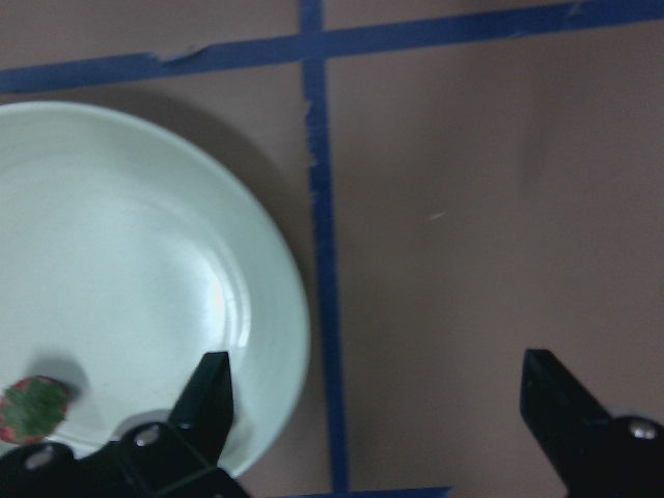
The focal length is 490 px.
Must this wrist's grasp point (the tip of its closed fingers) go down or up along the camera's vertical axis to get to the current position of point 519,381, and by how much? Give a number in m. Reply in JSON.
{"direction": "down", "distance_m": 0.030}

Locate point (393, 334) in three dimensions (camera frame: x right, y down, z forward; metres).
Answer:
(0.026, 0.043, 0.238)

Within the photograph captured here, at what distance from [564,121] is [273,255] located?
13.3 centimetres

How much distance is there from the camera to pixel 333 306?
0.233m

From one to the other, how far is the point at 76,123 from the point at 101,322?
3.75 inches

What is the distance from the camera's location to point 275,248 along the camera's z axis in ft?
0.656

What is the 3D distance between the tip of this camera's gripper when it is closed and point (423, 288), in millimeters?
78

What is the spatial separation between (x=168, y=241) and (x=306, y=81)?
3.61 inches

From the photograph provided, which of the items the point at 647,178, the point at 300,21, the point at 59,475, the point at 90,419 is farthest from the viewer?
the point at 90,419

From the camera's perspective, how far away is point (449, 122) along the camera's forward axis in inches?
7.92

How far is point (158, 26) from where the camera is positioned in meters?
0.188

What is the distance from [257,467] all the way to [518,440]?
14.3cm

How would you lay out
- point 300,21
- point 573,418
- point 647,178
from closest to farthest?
1. point 573,418
2. point 300,21
3. point 647,178

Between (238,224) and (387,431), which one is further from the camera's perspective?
(387,431)

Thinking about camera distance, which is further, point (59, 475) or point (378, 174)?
point (378, 174)

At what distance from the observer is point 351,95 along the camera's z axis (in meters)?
0.198

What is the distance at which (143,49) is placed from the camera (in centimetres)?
19.2

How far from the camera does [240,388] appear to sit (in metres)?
0.237

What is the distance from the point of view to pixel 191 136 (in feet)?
0.669

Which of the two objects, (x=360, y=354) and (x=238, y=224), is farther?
(x=360, y=354)

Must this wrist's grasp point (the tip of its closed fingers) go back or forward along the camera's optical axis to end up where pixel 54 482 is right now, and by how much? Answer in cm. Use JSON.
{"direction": "back", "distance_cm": 7.1}

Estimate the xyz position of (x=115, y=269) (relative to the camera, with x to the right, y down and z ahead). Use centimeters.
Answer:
(-10.2, 1.0, 22.1)

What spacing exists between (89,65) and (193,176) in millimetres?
61

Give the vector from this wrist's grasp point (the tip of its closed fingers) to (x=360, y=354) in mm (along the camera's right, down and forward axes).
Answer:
(-1, 15, 84)

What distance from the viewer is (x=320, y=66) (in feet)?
0.635

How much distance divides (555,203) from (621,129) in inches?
1.55

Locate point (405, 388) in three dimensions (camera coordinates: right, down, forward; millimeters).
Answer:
(33, 73, 250)
